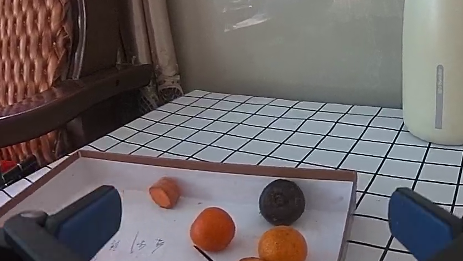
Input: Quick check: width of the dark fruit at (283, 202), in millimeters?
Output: 43 millimeters, roughly.
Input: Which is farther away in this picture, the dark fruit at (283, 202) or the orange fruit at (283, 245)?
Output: the dark fruit
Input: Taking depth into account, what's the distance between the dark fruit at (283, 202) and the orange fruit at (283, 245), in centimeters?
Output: About 6.5 centimeters, straight-line.
